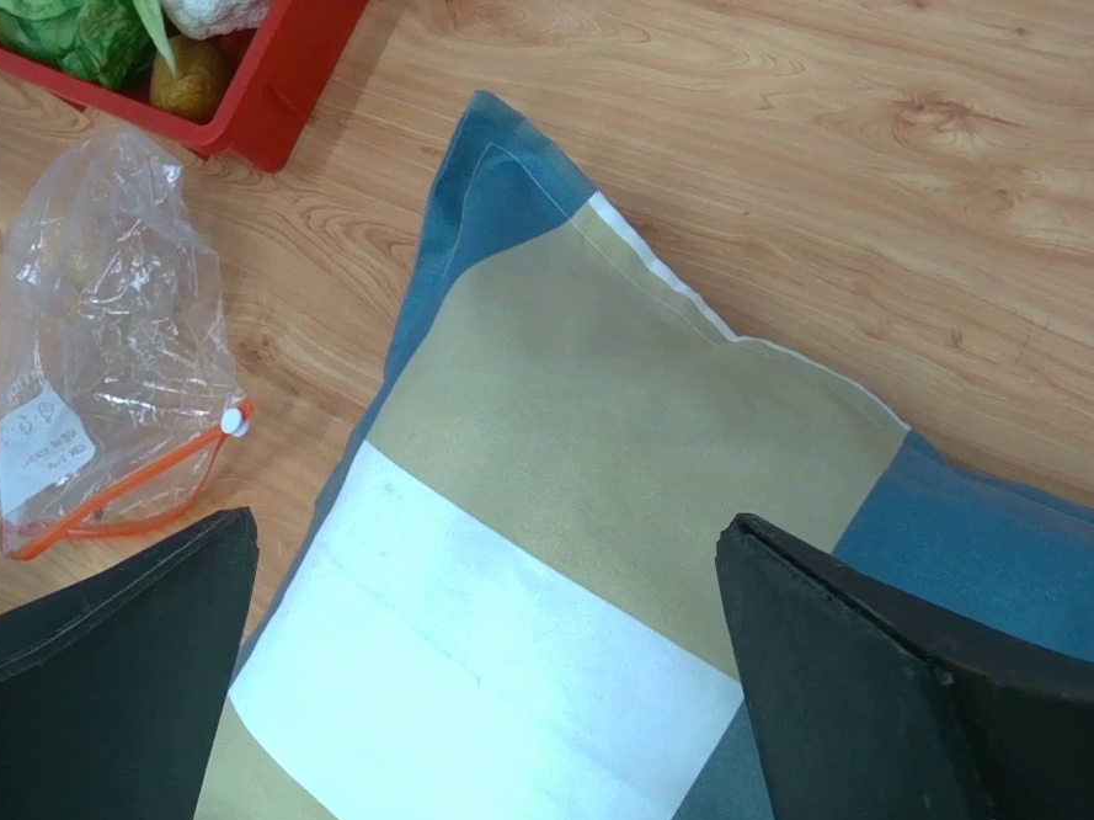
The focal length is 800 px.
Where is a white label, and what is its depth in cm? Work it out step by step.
Position in the image: (47, 447)
Opposite edges: (3, 417), (53, 484)
Size in pixels = sqrt((53 - 3)^2 + (484 - 417)^2) = 84 px
Physical size ≈ 5.5 cm
Depth = focal length * physical size / size in pixels = 800 * 5.5 / 84 = 52.4 cm
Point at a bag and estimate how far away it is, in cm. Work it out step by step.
Position in the image: (118, 404)
Opposite edges: (52, 165), (137, 532)
Size in pixels = sqrt((137 - 52)^2 + (532 - 165)^2) = 377 px
Physical size ≈ 25.2 cm
Depth = focal length * physical size / size in pixels = 800 * 25.2 / 377 = 53.5 cm
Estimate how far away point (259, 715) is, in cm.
35.1
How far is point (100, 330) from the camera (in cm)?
50.8
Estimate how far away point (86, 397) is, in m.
0.50
